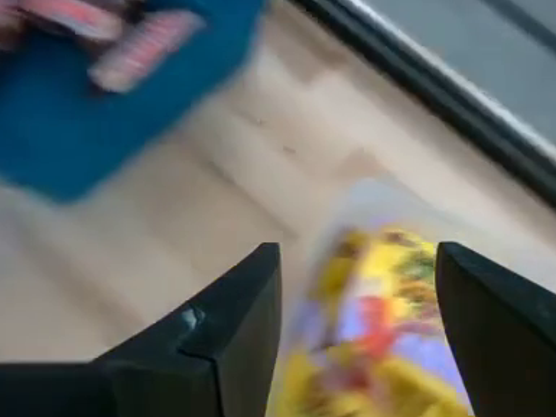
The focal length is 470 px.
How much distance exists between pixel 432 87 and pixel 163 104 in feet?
0.558

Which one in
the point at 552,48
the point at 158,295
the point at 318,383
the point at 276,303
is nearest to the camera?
the point at 276,303

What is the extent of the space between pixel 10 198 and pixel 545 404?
298mm

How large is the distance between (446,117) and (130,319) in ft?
0.760

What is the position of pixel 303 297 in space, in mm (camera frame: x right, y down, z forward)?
(15, 50, 270)

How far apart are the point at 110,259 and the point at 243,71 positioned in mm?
148

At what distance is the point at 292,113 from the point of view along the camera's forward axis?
312 mm

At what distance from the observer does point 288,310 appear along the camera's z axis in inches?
10.52

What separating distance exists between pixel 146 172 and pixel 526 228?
23.9 centimetres

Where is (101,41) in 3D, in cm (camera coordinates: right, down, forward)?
(-10.7, -10.3, 29.7)

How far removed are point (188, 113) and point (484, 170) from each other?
7.77 inches

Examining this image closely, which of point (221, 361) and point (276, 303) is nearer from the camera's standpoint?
point (221, 361)

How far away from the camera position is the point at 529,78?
1.423 metres

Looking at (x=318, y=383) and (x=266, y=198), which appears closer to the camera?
(x=318, y=383)

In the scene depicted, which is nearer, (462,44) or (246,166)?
(246,166)

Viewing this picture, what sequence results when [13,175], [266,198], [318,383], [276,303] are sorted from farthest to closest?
[266,198] → [13,175] → [318,383] → [276,303]

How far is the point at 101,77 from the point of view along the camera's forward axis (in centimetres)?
29.6

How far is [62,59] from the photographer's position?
1.058 ft

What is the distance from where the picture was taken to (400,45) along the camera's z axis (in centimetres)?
31.0

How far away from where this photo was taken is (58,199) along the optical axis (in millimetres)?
278

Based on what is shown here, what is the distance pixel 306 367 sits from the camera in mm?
209

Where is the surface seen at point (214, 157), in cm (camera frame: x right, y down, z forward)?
(-3.9, -3.2, 30.0)

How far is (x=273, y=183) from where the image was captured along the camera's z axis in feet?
0.966
